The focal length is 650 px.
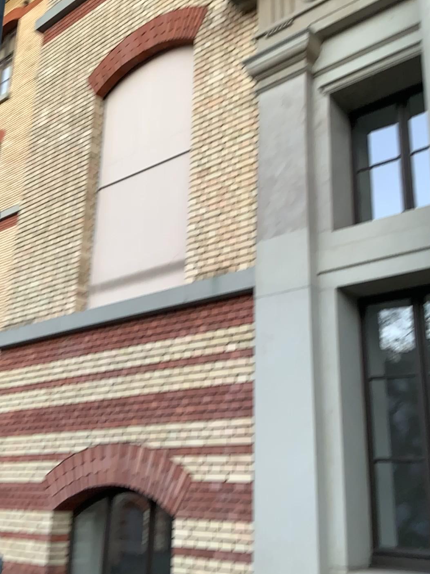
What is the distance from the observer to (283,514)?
15.2 feet

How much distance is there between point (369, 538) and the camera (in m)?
4.62

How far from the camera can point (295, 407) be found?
4824mm

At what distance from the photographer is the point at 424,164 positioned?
15.7 ft

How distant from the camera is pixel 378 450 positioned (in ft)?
15.6

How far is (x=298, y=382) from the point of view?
4.88 meters

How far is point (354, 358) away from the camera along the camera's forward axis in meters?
4.93
